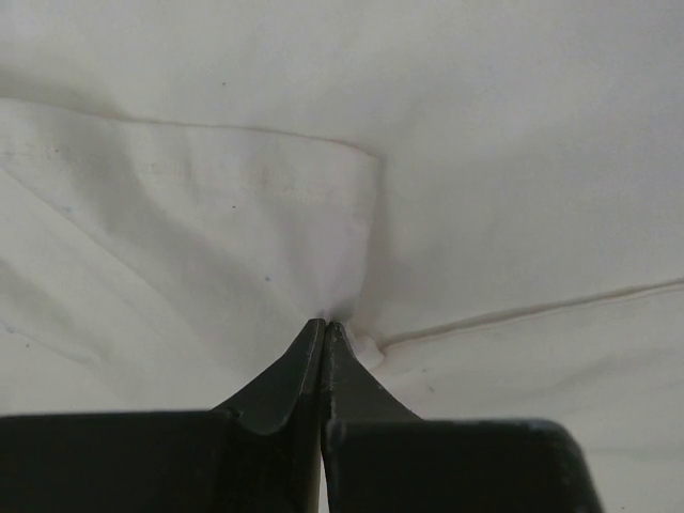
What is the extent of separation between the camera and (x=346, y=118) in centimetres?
14.3

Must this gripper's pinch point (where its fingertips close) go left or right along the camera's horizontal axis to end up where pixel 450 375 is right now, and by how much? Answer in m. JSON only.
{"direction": "right", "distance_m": 0.051}

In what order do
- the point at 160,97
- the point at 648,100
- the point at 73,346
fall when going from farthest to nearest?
the point at 73,346, the point at 160,97, the point at 648,100

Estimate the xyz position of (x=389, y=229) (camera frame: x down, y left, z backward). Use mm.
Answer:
(-11, -15, -156)

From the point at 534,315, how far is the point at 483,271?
0.03 metres

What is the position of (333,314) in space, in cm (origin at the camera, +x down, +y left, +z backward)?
(2.2, 0.6, -17.1)

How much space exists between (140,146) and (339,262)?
0.09 m

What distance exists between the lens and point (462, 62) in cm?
13.1

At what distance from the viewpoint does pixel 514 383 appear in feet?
0.57

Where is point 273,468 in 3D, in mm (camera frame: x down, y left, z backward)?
(25, 9, -49)

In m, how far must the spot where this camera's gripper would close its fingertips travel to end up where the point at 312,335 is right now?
0.03

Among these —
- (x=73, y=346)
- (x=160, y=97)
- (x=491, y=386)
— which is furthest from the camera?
(x=73, y=346)

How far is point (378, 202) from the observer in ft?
0.50

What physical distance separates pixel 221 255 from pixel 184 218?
0.02 meters

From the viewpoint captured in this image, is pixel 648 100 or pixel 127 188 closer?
pixel 648 100

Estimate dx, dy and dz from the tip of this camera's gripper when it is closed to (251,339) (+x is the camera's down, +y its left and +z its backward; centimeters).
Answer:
(1.0, 3.4, -3.3)

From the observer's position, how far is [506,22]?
0.12 metres

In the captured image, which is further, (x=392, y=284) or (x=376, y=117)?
(x=392, y=284)

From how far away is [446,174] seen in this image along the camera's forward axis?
0.14m

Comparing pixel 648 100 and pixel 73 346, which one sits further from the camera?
pixel 73 346

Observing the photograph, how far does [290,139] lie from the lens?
0.15 metres

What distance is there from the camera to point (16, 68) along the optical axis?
0.15 m

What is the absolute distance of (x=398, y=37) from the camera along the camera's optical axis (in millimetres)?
131

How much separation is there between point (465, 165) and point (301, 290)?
3.11 inches

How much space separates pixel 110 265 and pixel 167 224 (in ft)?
0.14

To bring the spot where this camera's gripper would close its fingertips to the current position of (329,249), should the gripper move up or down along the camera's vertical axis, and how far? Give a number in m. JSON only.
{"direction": "up", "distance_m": 0.028}

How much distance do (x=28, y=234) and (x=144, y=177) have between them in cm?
7.3
